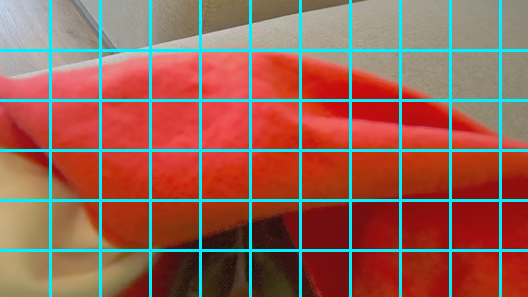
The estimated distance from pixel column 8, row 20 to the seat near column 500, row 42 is 1.074 m.
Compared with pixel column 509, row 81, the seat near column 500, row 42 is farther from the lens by 0.074 m.
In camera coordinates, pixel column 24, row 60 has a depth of 0.795 m.
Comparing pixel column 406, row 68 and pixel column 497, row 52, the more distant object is pixel column 497, row 52.
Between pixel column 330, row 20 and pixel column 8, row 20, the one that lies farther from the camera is pixel column 8, row 20.
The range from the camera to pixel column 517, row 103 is 0.417 m.
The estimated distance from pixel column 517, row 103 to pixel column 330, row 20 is 0.233 m.
